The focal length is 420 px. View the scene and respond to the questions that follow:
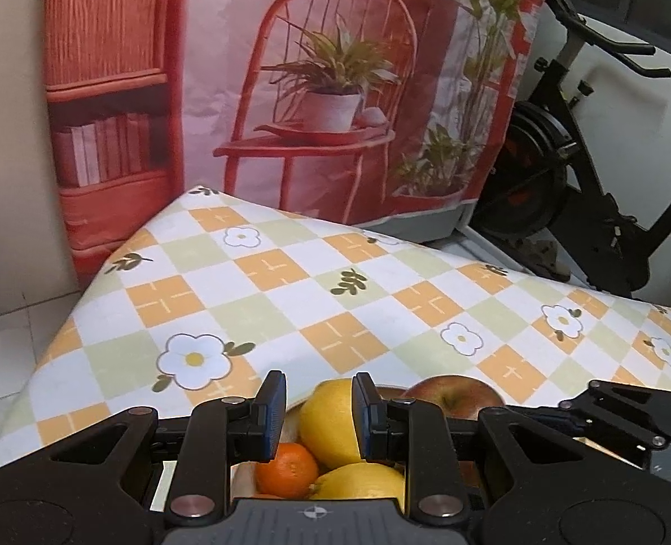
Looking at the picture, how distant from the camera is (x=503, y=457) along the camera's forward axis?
7.2 centimetres

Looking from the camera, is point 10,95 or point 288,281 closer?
point 288,281

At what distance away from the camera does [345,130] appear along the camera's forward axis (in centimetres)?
85.4

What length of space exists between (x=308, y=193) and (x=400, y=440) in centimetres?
82.4

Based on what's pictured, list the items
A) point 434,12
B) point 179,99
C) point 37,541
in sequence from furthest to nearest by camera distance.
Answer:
point 434,12, point 179,99, point 37,541

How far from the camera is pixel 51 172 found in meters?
0.75

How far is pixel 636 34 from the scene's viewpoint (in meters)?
1.09

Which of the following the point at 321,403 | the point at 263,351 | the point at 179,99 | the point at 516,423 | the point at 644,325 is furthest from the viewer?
the point at 179,99

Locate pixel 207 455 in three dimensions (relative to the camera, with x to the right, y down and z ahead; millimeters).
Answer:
(-25, 36, 75)

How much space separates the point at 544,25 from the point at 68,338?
1.52 m

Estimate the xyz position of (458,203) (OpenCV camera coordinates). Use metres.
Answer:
(0.392, -0.220, 1.295)

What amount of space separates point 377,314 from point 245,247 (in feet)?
0.49

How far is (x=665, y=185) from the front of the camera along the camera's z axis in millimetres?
1111

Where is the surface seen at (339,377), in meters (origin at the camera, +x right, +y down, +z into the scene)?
(0.003, 0.079, 0.314)

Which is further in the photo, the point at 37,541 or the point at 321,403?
the point at 321,403

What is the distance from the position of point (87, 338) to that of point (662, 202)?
1615 millimetres

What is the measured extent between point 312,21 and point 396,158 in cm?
43.8

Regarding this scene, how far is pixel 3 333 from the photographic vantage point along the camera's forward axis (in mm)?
818

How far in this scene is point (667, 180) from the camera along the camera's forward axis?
1.10 m

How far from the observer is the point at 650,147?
1.12 meters

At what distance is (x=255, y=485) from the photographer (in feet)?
0.70

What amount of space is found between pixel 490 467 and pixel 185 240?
39.1 cm

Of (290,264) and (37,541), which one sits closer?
(37,541)
